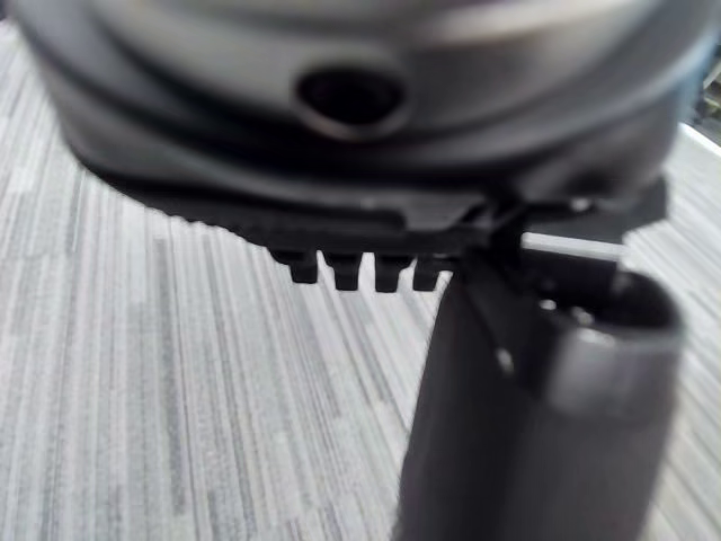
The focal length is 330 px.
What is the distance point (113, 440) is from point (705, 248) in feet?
4.32

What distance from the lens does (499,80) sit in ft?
0.14

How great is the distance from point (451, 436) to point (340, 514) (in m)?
0.41

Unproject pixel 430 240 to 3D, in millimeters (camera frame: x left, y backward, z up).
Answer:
(-11, -68, 10)

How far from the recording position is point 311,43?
4.1 centimetres

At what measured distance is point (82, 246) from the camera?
20.52 inches

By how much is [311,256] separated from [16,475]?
18.54 inches

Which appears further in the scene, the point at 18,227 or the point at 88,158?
the point at 18,227

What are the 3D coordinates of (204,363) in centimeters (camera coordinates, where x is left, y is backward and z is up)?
(23.1, -45.5, -9.9)

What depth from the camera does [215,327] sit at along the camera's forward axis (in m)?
0.49

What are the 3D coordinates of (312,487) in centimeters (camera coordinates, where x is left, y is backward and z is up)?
(7.5, -40.3, -23.5)

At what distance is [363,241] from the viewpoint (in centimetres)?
7.1

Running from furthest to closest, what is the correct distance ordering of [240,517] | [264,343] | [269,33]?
[264,343]
[240,517]
[269,33]

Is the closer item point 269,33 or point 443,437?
point 269,33

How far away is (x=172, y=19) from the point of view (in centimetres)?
3.9

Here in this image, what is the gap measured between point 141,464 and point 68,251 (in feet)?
1.16

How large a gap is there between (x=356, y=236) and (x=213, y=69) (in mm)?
35

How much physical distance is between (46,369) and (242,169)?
20.80 inches

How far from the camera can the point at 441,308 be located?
3.34 inches

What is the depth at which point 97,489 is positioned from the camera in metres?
0.35

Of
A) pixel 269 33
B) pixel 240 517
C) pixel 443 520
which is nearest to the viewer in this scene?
pixel 269 33

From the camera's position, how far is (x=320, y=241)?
0.237ft

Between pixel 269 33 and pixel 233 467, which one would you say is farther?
pixel 233 467
